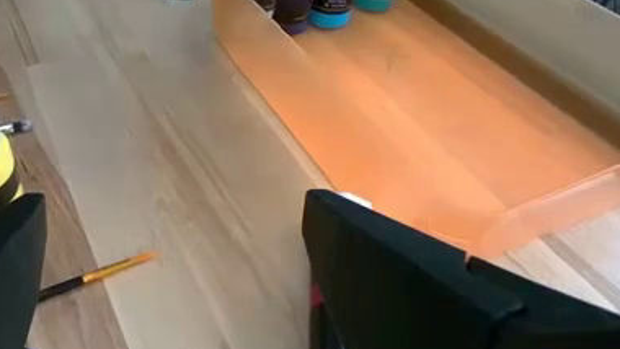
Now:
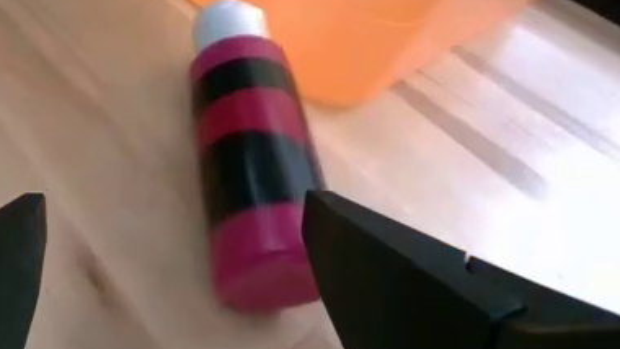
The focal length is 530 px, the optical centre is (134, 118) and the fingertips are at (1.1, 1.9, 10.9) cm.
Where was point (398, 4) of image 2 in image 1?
[460, 228]
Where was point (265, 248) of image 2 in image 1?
out of view
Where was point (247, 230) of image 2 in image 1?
out of view
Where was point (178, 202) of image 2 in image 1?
[295, 335]
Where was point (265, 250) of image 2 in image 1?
out of view
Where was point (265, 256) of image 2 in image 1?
out of view
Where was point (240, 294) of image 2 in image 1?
out of view
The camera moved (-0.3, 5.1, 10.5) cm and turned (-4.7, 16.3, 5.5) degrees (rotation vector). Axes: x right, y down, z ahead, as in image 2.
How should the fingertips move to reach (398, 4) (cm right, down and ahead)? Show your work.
Match in image 1: (460, 228)
Lens distortion: small
Corrected for the turn = (460, 228) rotated by (4.7, -16.3, -5.5) degrees = (282, 152)
Shift in y = 152 - 4 = 148 px
Pixels from centre = 152 - 118 = 34 px
Depth = (focal length · move down - pixels from centre · move ahead) / shift = (530 · 5.1 - 34 · 10.5) / 148 = (2703 - 357) / 148 = 2346 / 148 = 15.9 cm
Right of the camera = (x - centre x) · depth / focal length = (398 - 134) · 15.9 / 530 = 7.9 cm
Down from the camera = (y - centre y) · depth / focal length = (4 - 118) · 15.9 / 530 = -3.4 cm
Offset = (right, down, depth) - fingertips = (7.9, -3.4, 15.9) - (1.1, 1.9, 10.9) = (6.8, -5.3, 5.0) cm
Between the fingers? no
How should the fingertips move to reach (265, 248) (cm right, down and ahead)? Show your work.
Match in image 1: out of view, so can't triangulate
Depth by eye ≈ 12.3 cm
Right of the camera = (x - centre x) · depth / focal length = (265 - 134) · 12.3 / 530 = 3.0 cm
Down from the camera = (y - centre y) · depth / focal length = (248 - 118) · 12.3 / 530 = 3.0 cm
Offset = (right, down, depth) - fingertips = (3.0, 3.0, 12.3) - (1.1, 1.9, 10.9) = (1.9, 1.1, 1.4) cm
Between the fingers? maybe
